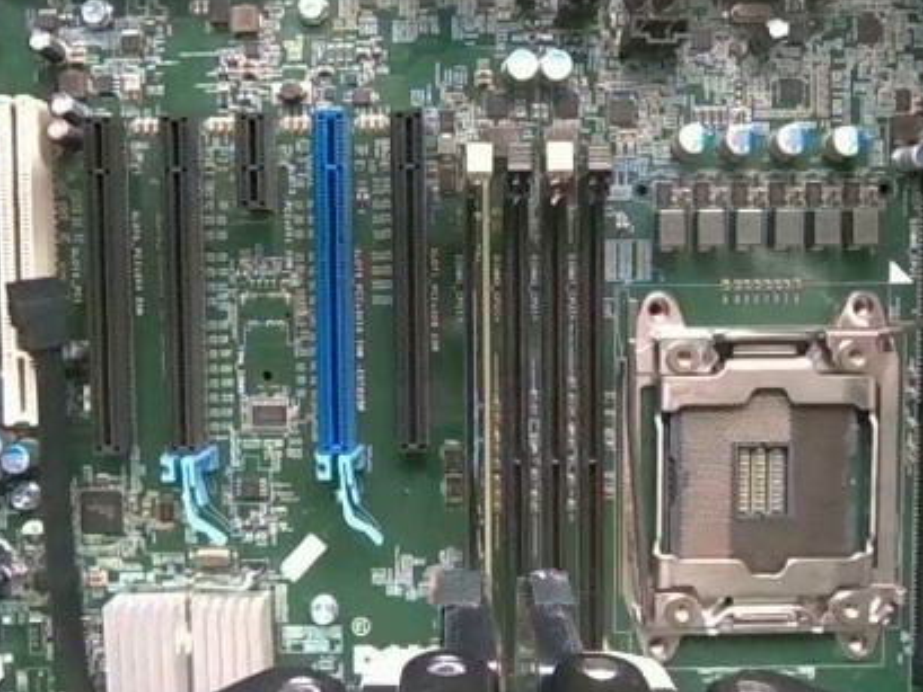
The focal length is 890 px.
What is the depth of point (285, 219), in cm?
24.3
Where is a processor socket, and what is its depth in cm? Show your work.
Pixel: (757, 433)
Endpoints: (761, 330), (761, 632)
Span in the image = 632 - 330 = 302 px
Physical span ≈ 8.3 cm
Depth = focal length · physical span / span in the image = 890 · 8.3 / 302 = 24.5 cm
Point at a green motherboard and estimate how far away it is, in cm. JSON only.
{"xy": [531, 192], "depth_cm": 23.9}
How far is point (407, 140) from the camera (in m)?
0.24
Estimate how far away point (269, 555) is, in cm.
24.8
